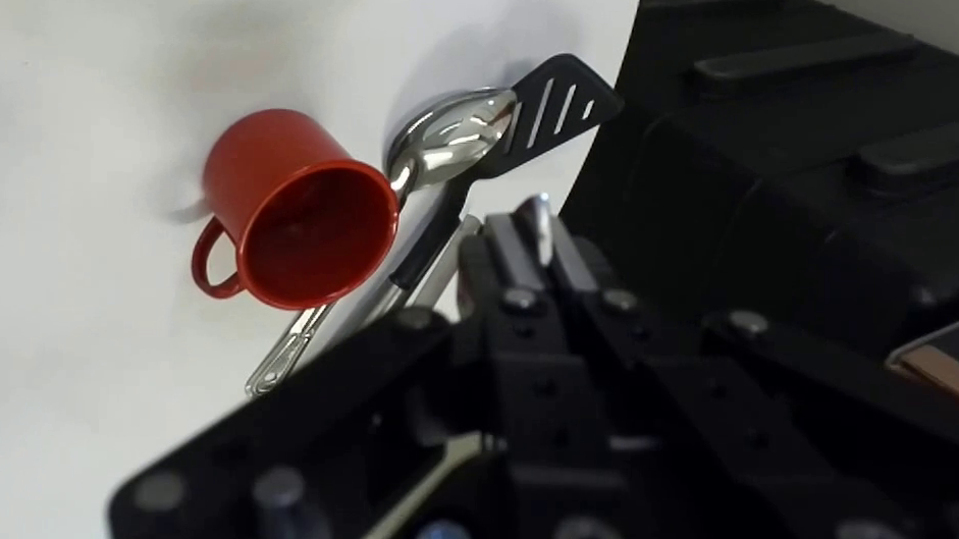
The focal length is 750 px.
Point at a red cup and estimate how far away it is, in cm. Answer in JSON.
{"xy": [315, 232], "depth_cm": 41.3}
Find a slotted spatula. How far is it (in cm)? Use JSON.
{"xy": [556, 110], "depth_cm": 45.5}
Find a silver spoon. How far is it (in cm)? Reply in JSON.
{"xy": [538, 220], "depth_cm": 16.4}
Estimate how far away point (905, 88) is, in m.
0.821
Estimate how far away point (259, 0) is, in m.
0.387
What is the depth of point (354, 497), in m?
0.103
